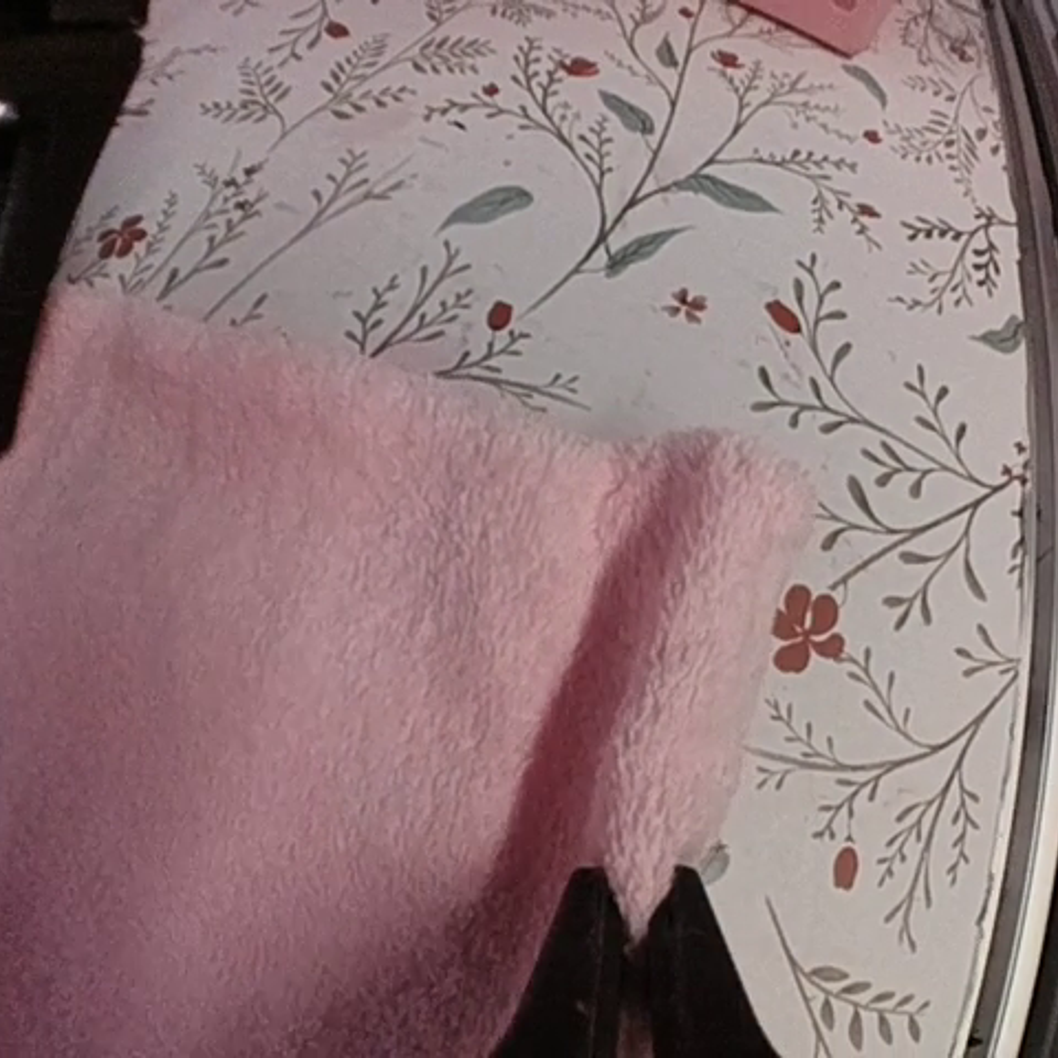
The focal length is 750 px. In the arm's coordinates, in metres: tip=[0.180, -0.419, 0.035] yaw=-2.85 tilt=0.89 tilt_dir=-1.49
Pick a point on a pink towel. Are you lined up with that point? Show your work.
Pink towel: pixel (327, 651)
Going straight down, the gripper lands at: (634, 898)
Error right in the picture ≈ -0.046 m
Error up in the picture ≈ 0.036 m
Picture right, in the arm's axes = (cos(yaw), sin(yaw)) = (cos(-2.85), sin(-2.85)) = (-0.958, -0.287)
Picture up, in the arm's axes = (-sin(yaw), cos(yaw)) = (0.287, -0.958)
Move = error right · picture right + error up · picture up = -0.046 · (-0.958, -0.287) + 0.036 · (0.287, -0.958) = (0.054, -0.021) m
Goal = tip + move = (0.180, -0.419) + (0.054, -0.021) = (0.234, -0.440) m
Length of the move = √(0.054² + (-0.021)²) = 0.058 m
Lined up (within 0.02 m)? 0.058 ≥ 0.02, so no
